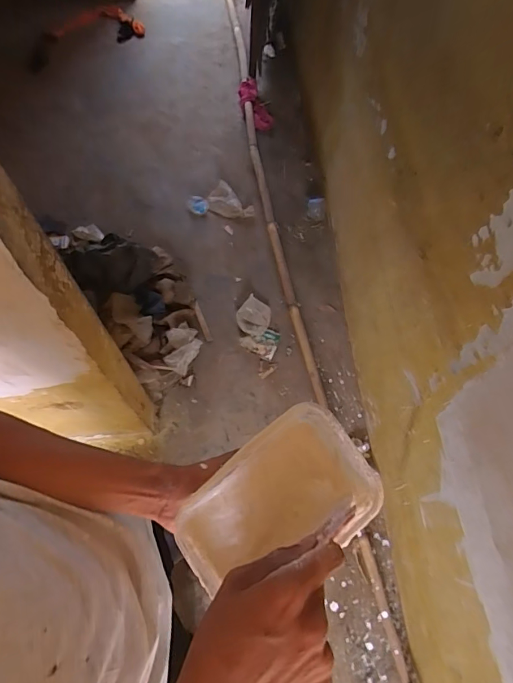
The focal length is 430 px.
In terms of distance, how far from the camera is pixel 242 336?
5.093 ft

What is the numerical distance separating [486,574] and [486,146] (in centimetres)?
79.5

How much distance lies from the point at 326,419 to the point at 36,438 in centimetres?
27.2

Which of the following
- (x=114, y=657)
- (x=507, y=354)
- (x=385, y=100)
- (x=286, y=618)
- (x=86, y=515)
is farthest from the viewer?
(x=385, y=100)

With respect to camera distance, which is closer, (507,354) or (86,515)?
(86,515)

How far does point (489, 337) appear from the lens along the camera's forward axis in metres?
0.779

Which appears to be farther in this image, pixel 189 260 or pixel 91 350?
pixel 189 260

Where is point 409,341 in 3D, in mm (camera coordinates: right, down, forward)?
(396, -1, 1102)

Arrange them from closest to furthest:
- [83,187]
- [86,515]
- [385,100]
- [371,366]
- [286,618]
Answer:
[286,618]
[86,515]
[385,100]
[371,366]
[83,187]

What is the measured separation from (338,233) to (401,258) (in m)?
0.566

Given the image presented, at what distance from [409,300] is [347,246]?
56.1 cm

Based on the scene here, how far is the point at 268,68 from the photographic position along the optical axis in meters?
2.100

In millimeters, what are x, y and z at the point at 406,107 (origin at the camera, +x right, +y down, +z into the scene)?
(387, -605, 1102)

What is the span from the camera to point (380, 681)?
1166 mm

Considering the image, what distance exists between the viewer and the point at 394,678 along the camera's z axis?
3.812ft

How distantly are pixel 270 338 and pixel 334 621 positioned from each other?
89.3 centimetres

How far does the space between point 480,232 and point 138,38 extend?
2000 mm

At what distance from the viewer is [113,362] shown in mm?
937

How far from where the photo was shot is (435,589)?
1028mm

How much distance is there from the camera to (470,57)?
0.922 meters

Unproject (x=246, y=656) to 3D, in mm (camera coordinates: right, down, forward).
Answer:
(-6, 191, 258)

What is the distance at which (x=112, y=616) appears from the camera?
352mm

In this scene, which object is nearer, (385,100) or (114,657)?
(114,657)
